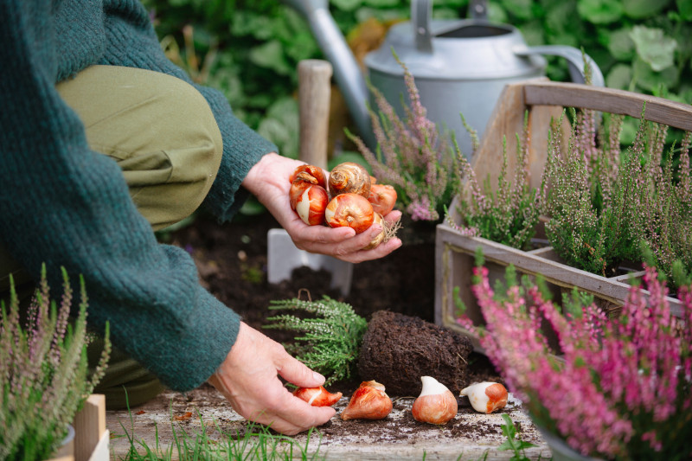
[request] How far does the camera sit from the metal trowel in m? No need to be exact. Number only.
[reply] 1.4
